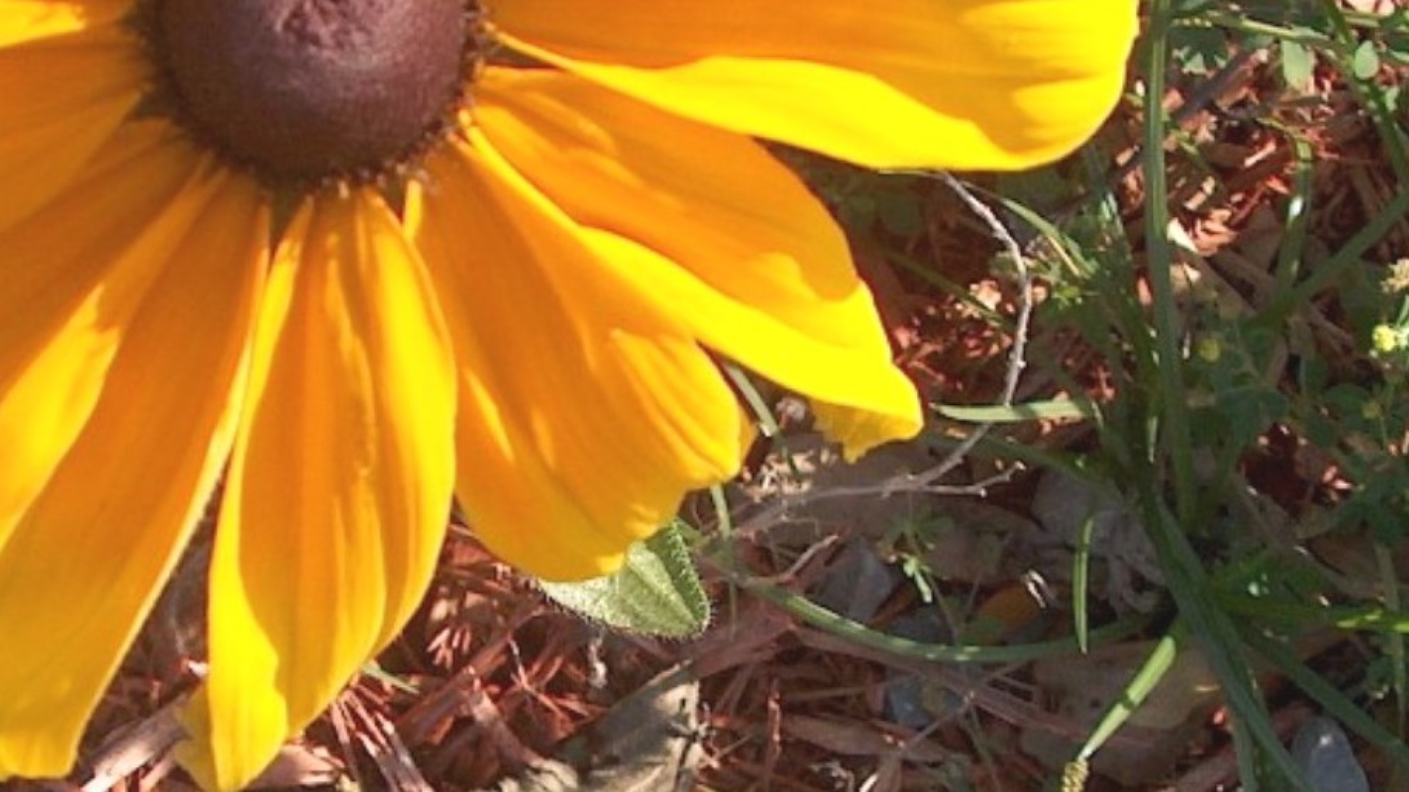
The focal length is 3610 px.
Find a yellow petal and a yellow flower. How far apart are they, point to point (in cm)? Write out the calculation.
Yellow petal: pixel (860, 36), depth ≈ 24.1 cm
Yellow flower: pixel (313, 34), depth ≈ 23.6 cm
Offset across the image ≈ 3.6 cm
Depth offset = 24.1 - 23.6 = 0.5 cm
Distance = √(offset across the image² + depth offset²) = √(3.6² + 0.5²) = 3.6 cm
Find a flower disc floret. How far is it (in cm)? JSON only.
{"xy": [315, 20], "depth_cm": 23.6}
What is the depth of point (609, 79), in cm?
23.8
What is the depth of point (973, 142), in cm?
23.9
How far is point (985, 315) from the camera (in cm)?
31.5
